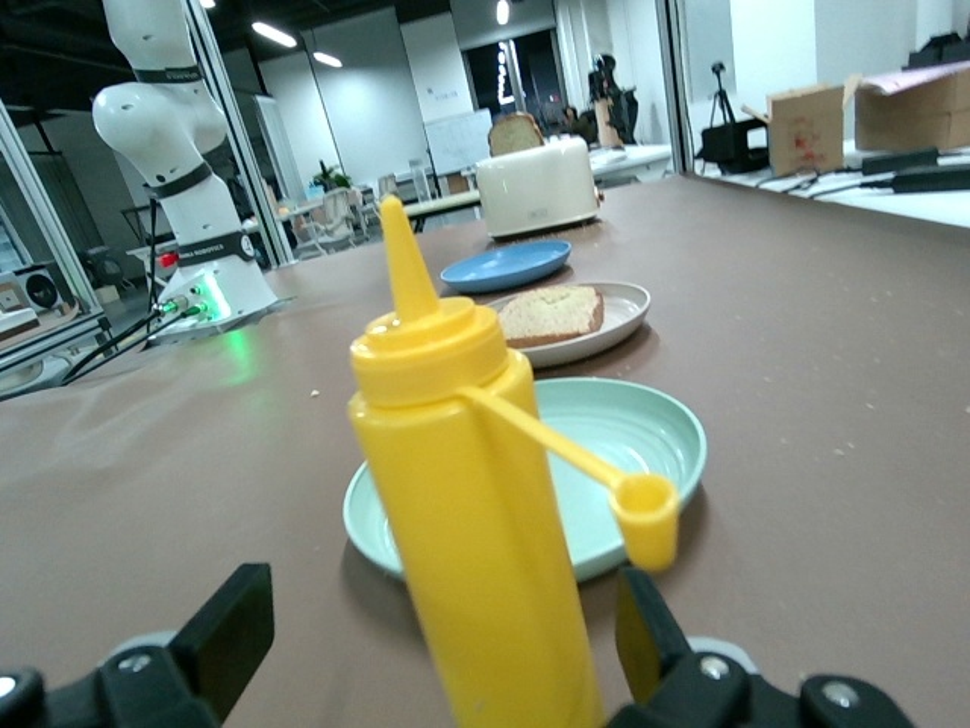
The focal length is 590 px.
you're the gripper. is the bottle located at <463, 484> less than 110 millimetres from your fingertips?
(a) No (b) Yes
b
